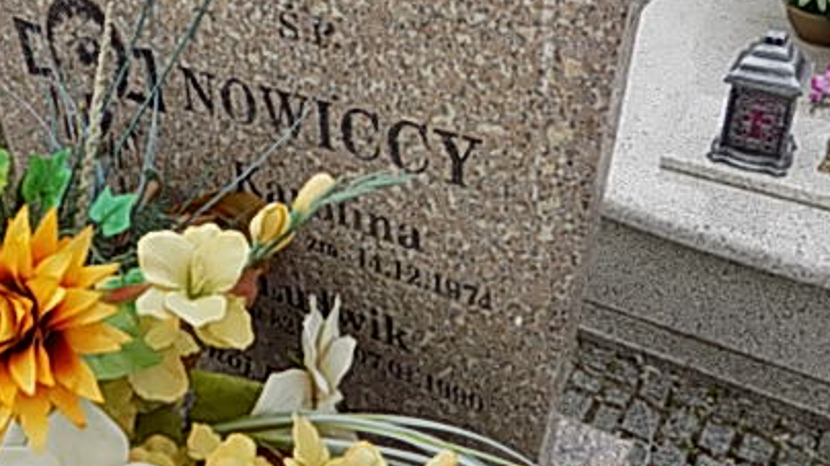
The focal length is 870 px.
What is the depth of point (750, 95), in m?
1.475
